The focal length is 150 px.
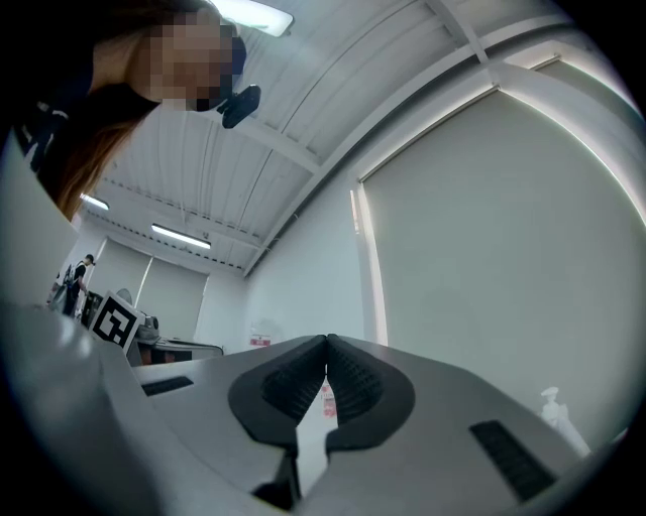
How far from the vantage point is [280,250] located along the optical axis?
240.6 cm

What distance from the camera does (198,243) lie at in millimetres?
2451

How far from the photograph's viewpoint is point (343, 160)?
1.580m

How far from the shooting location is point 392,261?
36.56 inches

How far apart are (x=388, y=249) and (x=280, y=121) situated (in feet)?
5.363

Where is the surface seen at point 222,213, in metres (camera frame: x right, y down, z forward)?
(-1.808, -0.814, 2.345)

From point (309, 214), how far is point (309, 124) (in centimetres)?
101.6

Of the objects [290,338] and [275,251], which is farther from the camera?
[275,251]

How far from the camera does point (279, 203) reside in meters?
2.195

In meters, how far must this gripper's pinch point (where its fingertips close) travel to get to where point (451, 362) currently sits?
0.776

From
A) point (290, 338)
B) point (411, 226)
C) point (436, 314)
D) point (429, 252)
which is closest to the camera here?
point (436, 314)

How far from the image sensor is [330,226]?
1344 millimetres

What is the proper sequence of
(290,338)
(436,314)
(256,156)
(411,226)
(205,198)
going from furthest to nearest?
(205,198) → (256,156) → (290,338) → (411,226) → (436,314)

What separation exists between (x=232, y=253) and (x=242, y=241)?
1171mm

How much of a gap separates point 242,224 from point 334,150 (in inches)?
82.90

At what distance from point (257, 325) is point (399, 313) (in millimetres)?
1385

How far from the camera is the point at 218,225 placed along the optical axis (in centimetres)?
255.7

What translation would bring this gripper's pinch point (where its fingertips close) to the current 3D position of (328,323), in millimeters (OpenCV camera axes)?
(30, 371, 863)

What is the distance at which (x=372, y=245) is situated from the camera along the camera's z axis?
1.082 m

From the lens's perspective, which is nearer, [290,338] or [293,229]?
[290,338]

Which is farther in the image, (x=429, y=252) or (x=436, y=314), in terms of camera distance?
(x=429, y=252)

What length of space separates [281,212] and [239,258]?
2284mm

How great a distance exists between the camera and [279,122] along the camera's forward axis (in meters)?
1.228

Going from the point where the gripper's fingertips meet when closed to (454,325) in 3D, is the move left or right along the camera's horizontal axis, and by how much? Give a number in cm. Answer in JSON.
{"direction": "right", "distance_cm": 58.6}

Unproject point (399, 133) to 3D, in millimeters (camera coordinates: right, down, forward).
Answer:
(644, -1096, 1031)

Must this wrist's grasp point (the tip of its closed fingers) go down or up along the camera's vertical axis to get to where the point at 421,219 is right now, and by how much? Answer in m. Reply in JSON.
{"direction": "up", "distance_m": 0.302}

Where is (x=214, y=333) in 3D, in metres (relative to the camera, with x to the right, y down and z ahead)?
(-2.907, 1.949, 3.275)
